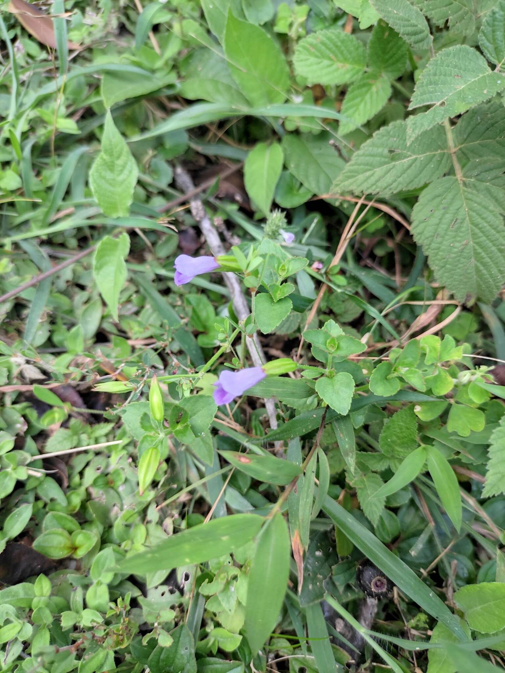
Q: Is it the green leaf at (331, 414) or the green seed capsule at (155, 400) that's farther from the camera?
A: The green leaf is deeper.
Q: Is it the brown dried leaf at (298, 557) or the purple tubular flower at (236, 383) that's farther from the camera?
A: The brown dried leaf is deeper.
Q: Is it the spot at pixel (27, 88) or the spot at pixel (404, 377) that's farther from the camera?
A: The spot at pixel (27, 88) is deeper.
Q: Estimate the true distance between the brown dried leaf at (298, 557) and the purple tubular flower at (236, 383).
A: approx 73mm
